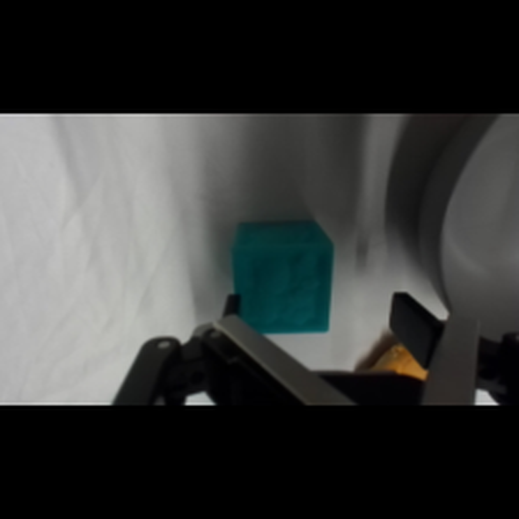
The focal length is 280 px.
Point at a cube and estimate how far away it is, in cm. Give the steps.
Position in the image: (283, 279)
Edge pixels: (232, 276), (330, 276)
Apparent size = 330 - 232 = 98 px
Real size ≈ 5.4 cm
Depth = focal length · real size / apparent size = 280 · 5.4 / 98 = 15.4 cm
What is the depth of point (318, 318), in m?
0.17
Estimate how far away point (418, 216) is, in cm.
19.5
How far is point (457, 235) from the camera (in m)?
0.20
